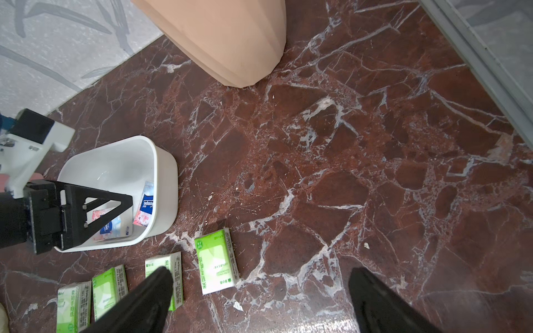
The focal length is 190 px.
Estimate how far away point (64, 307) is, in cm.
34.3
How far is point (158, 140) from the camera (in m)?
0.390
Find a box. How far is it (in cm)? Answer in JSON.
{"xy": [219, 273], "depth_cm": 26.5}
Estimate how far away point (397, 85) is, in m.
0.268
